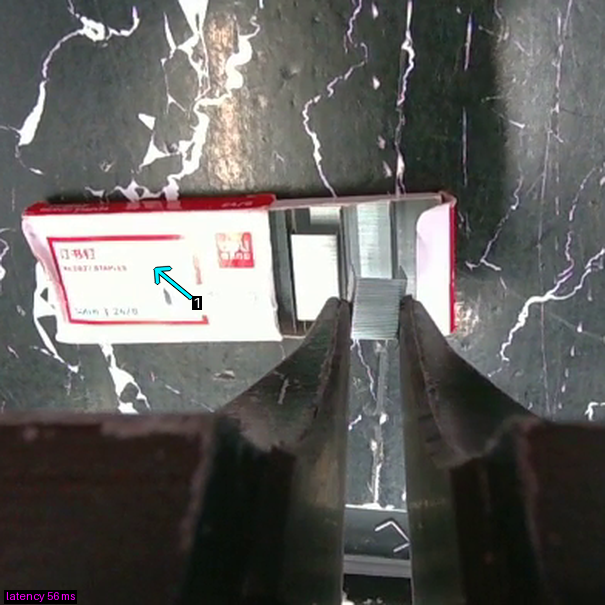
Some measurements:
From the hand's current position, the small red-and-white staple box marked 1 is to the left.
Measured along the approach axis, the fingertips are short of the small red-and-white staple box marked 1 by 0.7 inches.
